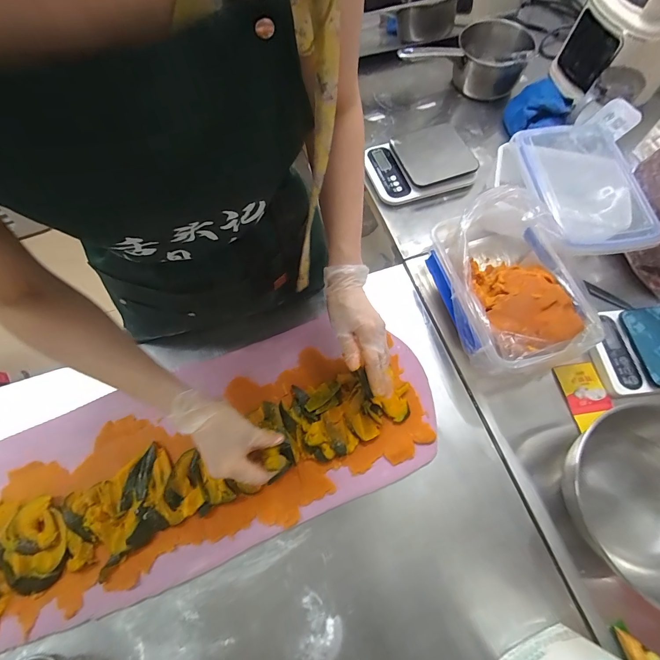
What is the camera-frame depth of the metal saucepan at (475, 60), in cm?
76.6
